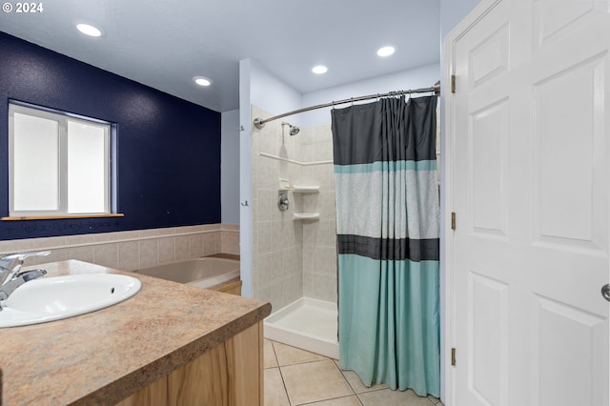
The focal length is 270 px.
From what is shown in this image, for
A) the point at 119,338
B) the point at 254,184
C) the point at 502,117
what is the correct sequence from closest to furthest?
the point at 119,338, the point at 502,117, the point at 254,184

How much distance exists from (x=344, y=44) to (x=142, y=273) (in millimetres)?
2729

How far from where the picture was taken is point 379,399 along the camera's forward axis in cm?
162

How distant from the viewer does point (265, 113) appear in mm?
2504

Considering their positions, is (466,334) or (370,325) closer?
(466,334)

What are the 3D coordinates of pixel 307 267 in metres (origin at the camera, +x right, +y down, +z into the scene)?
(0.03, 0.73, 3.07)

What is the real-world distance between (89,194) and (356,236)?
242 centimetres

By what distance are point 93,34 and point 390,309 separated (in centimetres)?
280

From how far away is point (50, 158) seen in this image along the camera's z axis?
7.29ft

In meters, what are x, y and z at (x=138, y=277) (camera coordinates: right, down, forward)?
(-0.71, 0.32, 1.15)

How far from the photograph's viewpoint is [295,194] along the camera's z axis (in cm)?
293

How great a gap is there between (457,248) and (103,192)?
2.94m

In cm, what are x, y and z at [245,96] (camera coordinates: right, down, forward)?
(-52, -93, 237)

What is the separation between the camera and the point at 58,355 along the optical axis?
555 millimetres

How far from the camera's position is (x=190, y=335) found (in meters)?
0.63

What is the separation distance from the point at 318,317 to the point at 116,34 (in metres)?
2.96

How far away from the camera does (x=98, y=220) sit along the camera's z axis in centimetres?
238

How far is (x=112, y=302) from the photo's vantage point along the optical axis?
82cm

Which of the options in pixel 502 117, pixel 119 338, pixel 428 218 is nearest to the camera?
pixel 119 338

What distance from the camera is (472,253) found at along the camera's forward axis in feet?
4.32

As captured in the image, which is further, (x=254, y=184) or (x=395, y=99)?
(x=254, y=184)

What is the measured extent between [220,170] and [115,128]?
1258mm

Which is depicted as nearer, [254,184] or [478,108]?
[478,108]
